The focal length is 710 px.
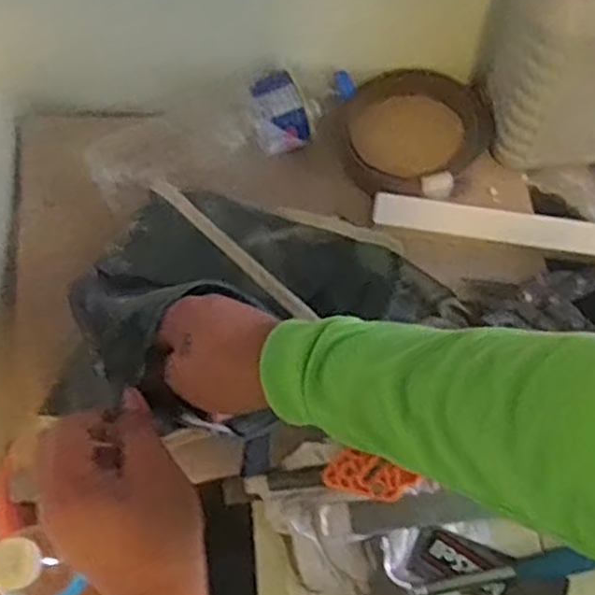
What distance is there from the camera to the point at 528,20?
23.34 inches

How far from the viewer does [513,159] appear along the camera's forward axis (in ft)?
2.364

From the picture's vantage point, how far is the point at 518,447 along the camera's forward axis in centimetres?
32.9

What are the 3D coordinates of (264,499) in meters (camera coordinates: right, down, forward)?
(-0.028, 0.176, 0.619)

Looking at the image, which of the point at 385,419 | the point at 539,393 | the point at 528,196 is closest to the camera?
the point at 539,393

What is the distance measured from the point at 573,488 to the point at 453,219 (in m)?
0.410

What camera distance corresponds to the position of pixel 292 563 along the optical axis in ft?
1.989

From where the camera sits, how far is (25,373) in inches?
26.47

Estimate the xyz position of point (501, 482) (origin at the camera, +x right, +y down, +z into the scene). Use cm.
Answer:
(10.0, 9.1, 34.0)

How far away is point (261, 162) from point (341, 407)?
385mm

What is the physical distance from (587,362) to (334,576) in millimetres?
353

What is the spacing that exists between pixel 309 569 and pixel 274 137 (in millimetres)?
403

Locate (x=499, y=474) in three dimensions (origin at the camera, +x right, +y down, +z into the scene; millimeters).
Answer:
(98, 87, 339)

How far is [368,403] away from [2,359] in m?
0.404

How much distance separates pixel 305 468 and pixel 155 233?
254mm

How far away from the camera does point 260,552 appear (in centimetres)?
61.2

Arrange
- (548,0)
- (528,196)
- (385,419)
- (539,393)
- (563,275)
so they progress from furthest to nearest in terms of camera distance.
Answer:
(528,196)
(563,275)
(548,0)
(385,419)
(539,393)

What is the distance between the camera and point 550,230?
67.4 cm

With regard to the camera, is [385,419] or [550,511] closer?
[550,511]

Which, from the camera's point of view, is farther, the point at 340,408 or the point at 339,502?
the point at 339,502

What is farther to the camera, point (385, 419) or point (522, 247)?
point (522, 247)

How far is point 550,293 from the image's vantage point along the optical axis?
0.647 meters

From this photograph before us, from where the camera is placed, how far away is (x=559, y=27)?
0.562 meters
